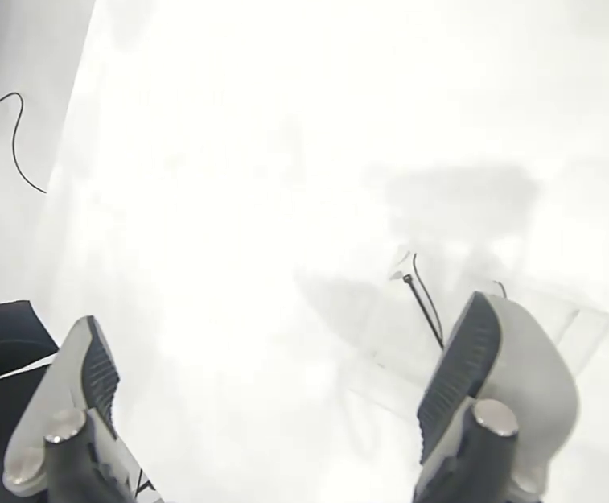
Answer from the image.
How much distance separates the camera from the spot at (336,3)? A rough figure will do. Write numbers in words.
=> twenty-four centimetres
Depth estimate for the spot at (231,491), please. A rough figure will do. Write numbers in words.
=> thirty-one centimetres
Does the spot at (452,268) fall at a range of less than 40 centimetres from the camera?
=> yep
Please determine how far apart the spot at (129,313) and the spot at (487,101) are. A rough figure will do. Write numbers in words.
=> thirty-five centimetres
